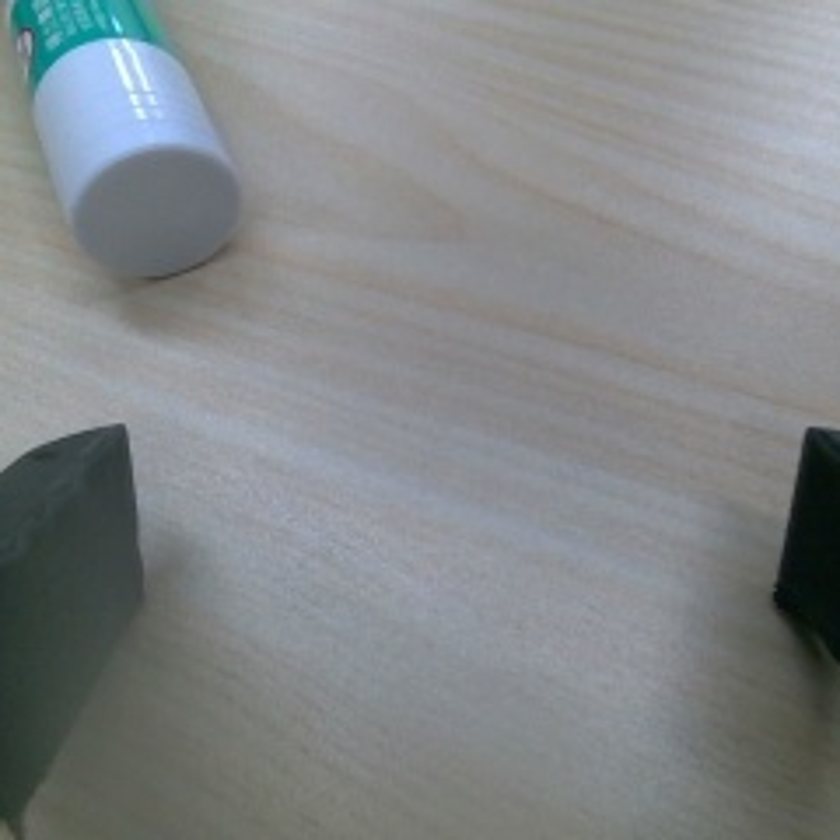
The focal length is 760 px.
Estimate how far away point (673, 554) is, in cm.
10.4
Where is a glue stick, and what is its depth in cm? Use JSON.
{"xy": [131, 141], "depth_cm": 10.6}
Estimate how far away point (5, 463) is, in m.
0.110
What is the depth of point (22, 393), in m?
0.116
